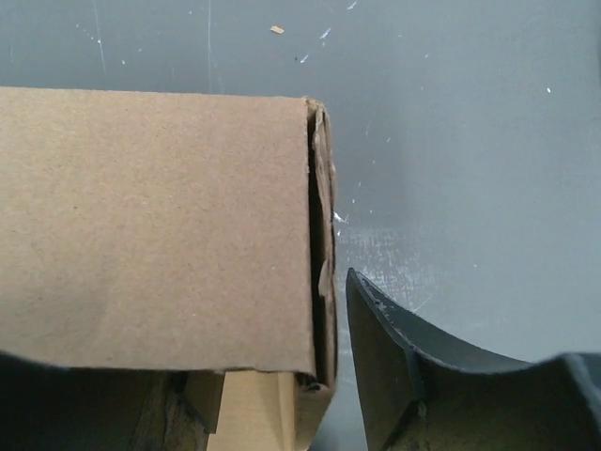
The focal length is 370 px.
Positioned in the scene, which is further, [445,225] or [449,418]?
[445,225]

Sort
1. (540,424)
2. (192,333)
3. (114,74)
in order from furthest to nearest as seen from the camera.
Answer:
(114,74) > (192,333) > (540,424)

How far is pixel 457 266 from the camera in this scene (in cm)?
24.1

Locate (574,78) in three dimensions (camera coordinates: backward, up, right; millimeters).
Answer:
(-252, 104, 190)

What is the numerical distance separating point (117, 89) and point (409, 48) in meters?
0.20

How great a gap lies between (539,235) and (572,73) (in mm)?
115

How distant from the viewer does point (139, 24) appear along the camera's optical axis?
9.36 inches

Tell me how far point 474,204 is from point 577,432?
0.760ft

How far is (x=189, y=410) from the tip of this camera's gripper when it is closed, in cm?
7.2

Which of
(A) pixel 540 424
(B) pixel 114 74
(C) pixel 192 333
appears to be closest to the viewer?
(A) pixel 540 424

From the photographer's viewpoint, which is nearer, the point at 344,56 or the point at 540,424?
the point at 540,424

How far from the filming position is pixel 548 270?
0.24m

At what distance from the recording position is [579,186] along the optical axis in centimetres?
24.8

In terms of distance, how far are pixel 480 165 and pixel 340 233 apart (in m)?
0.10

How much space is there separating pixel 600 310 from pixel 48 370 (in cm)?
31.0

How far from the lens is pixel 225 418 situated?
0.683 ft

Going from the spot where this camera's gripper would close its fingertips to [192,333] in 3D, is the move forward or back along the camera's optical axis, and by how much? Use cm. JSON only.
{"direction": "back", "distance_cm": 8.7}

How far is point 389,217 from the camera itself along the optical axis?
0.788ft

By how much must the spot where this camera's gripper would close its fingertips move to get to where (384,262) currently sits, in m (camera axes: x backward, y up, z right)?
(-0.090, -0.002, 0.058)

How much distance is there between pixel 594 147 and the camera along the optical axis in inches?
9.84

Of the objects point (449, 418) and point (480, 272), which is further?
point (480, 272)

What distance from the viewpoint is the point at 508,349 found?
0.787 ft

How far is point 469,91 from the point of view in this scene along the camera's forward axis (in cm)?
24.8

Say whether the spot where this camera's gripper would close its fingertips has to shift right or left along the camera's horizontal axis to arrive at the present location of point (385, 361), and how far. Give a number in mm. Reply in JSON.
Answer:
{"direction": "right", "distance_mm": 24}

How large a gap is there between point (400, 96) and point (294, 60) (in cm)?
7.4

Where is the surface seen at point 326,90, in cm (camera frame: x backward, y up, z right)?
(-24.2, 9.1, 1.7)

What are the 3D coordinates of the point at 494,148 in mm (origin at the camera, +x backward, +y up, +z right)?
(-246, 54, 131)
